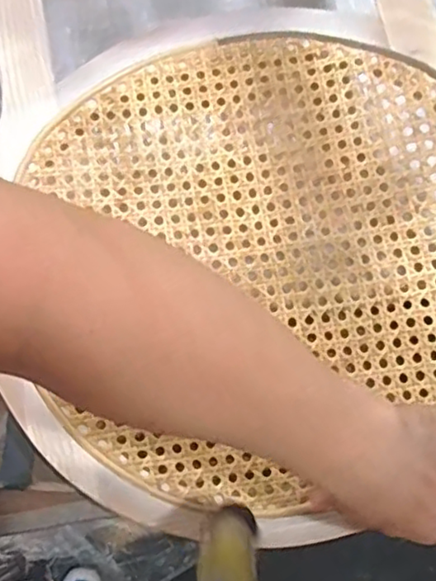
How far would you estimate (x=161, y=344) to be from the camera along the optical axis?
24.9cm

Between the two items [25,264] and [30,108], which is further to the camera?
[30,108]

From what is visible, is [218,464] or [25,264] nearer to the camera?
[25,264]

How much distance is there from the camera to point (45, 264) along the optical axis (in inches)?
8.82

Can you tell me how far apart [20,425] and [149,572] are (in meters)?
0.839

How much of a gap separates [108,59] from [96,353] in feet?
1.296

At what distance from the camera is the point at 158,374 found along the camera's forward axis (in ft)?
0.847

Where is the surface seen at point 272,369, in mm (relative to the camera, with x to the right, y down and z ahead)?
(25, 37, 288)

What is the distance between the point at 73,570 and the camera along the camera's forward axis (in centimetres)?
119.0

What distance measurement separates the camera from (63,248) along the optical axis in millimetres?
229

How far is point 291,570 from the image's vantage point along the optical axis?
1252mm

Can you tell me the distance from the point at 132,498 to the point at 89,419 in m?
0.069

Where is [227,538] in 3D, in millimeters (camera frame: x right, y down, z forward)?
(6, 152, 377)

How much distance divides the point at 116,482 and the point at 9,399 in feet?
0.333

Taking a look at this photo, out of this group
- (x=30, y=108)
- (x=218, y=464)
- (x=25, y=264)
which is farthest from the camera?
(x=30, y=108)

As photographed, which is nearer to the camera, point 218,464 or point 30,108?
point 218,464

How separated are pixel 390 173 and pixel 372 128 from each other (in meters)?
0.042

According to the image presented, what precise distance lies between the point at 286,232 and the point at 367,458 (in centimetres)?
23.1

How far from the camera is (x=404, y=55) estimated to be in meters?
0.537

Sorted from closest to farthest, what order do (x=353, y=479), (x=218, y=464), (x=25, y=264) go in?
(x=25, y=264), (x=353, y=479), (x=218, y=464)

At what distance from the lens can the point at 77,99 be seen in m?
0.548

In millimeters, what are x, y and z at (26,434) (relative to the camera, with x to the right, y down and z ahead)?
(-143, 109, 474)

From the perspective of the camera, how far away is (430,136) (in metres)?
0.516
